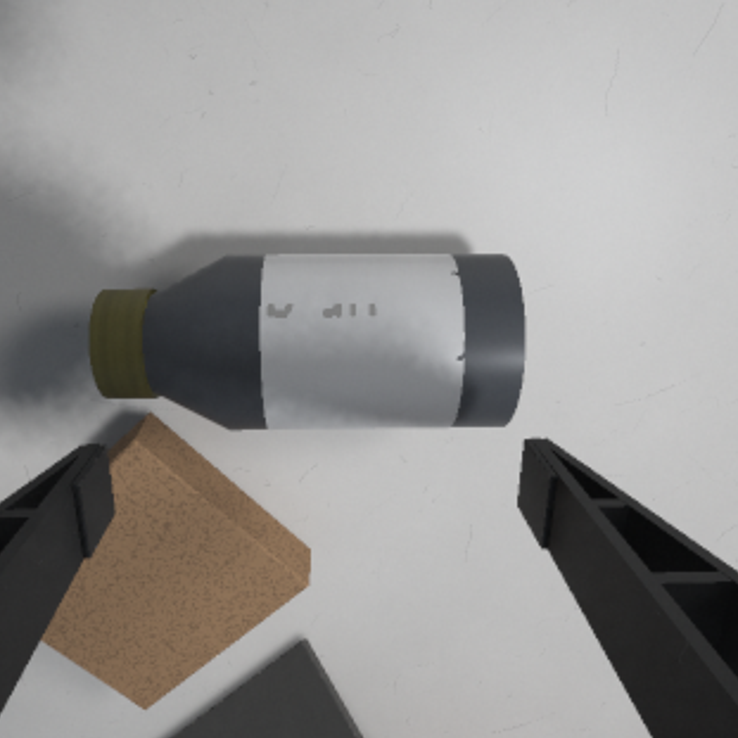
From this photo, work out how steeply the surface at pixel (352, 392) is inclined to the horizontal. about 12 degrees
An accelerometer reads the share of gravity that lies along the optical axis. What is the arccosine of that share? about 22 degrees
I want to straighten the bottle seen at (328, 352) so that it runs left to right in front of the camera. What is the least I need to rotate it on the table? about 1 degree
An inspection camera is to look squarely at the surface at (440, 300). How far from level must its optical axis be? about 45 degrees
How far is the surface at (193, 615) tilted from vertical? about 90 degrees
